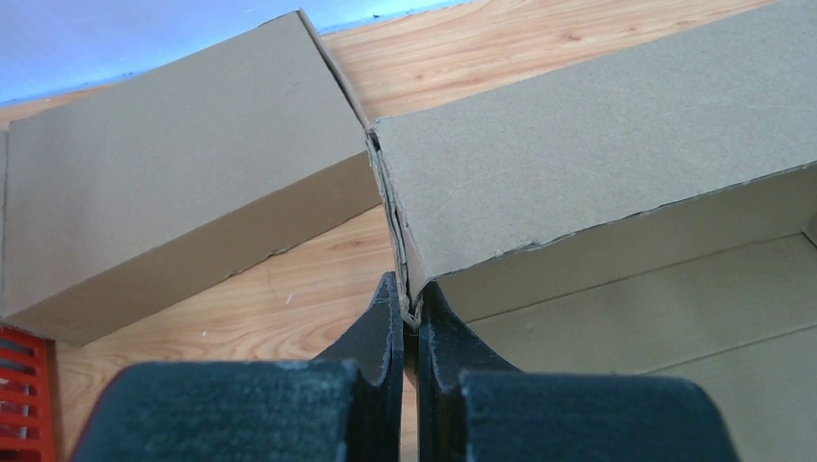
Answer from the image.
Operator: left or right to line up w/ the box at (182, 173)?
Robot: left
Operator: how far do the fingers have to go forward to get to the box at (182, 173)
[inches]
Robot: ~5.2 inches
